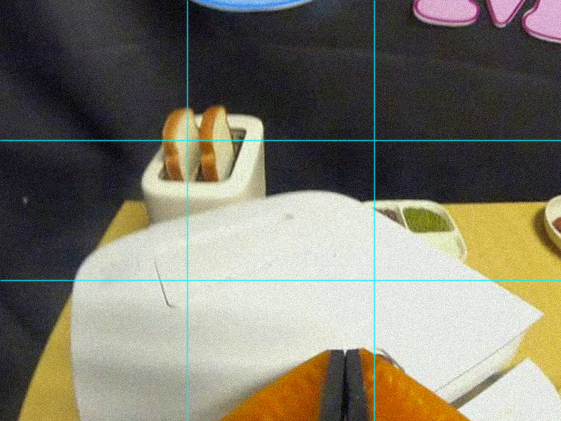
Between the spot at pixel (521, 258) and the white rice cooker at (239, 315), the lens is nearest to the white rice cooker at (239, 315).
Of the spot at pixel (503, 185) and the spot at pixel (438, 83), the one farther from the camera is the spot at pixel (503, 185).
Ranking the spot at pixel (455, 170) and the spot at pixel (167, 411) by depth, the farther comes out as the spot at pixel (455, 170).
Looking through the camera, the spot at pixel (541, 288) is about 17.9 in away.
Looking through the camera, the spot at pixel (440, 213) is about 23.9 in away.
